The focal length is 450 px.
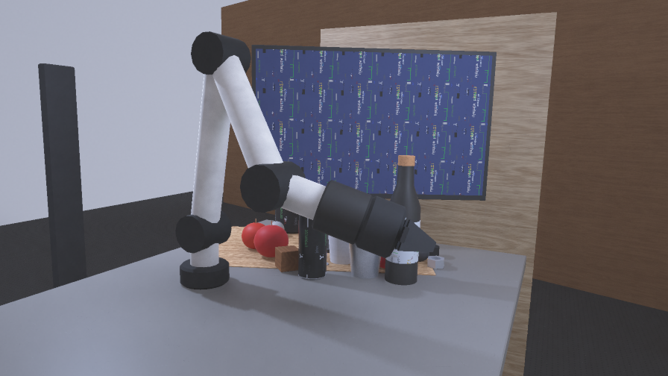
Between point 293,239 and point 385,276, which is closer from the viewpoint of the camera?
point 385,276

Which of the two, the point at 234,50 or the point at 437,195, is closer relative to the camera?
the point at 234,50

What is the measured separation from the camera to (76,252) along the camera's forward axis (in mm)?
1818

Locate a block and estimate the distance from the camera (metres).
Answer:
(286, 258), 0.864 metres

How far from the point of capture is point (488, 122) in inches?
41.04

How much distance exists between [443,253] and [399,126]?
305 mm

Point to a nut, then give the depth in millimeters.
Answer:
(435, 262), 905 millimeters

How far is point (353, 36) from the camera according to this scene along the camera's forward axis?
1.492 meters

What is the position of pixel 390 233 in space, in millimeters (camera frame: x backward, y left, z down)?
(-586, -73, 58)

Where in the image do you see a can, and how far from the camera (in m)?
(311, 251), 0.818 m

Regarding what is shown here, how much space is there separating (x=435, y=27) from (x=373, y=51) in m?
0.461

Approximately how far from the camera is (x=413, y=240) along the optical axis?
1.953ft

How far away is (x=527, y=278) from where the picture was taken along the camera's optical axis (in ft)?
4.417

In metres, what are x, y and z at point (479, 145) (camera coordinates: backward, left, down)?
(-1.049, -0.336, -0.099)

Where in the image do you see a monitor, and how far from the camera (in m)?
(380, 116), 1.033 m

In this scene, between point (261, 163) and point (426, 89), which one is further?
point (426, 89)

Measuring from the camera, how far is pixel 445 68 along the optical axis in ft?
3.350

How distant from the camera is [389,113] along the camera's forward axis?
3.386 feet

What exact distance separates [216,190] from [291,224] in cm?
40.3

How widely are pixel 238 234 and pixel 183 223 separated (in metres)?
0.373

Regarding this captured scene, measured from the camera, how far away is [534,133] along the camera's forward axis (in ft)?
4.234
